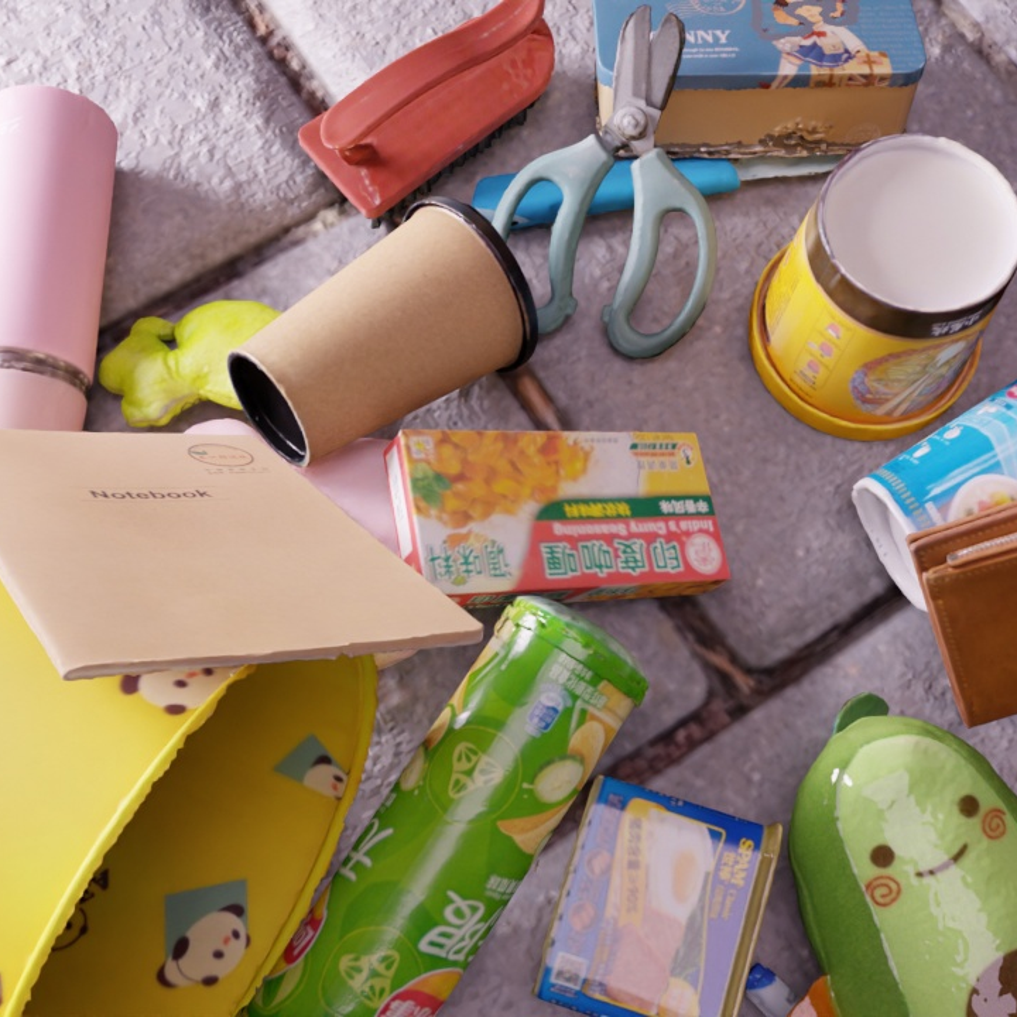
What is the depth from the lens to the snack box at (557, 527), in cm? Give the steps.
Edges: (395, 521), (718, 523)
True size parallel to the image plane: about 14.9 cm
Size in pixels = sqrt((718 - 395)^2 + (523 - 521)^2) = 323 px
Focal length: about 1300 px
Distance from the camera = focal length * true size / size in pixels = 1300 * 14.9 / 323 = 60.0 cm
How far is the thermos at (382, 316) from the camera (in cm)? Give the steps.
Edges: (268, 445), (510, 251)
True size parallel to the image plane: about 14.6 cm
Size in pixels = sqrt((510 - 268)^2 + (445 - 251)^2) = 310 px
Distance from the camera = focal length * true size / size in pixels = 1300 * 14.6 / 310 = 61.2 cm
